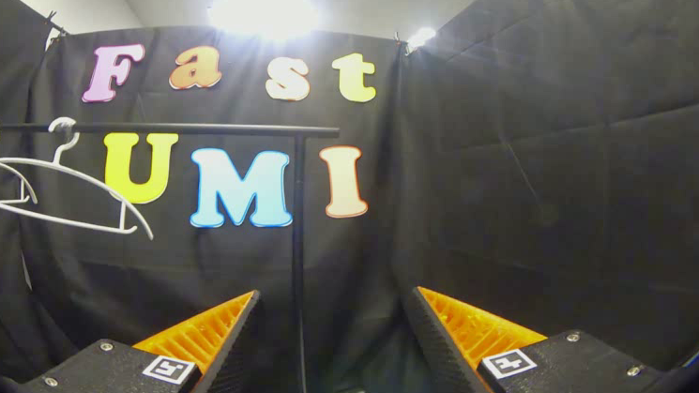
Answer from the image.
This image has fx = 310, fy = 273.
Input: How much distance lies between the surface at x=323, y=37 and the surface at x=358, y=285, point to point?
A. 1.0 feet
B. 4.4 feet
C. 2.1 feet
Output: B.
Input: the depth at the surface at x=209, y=61?
A. 10.6 feet
B. 2.2 feet
C. 3.7 feet
D. 6.3 feet
Output: C.
Input: Which of the two, the surface at x=195, y=18 or the surface at x=333, y=321, is further from the camera?
A. the surface at x=333, y=321
B. the surface at x=195, y=18
Output: B.
Input: between the surface at x=388, y=195 and the surface at x=225, y=121 which is further from camera
A. the surface at x=388, y=195
B. the surface at x=225, y=121
Output: A.
Input: Under 10 feet from the camera, the surface at x=323, y=37?
A. Yes
B. No
Output: A.
Input: I need to know if the surface at x=358, y=285 is closer than 10 feet to the camera.
A. Yes
B. No
Output: A.
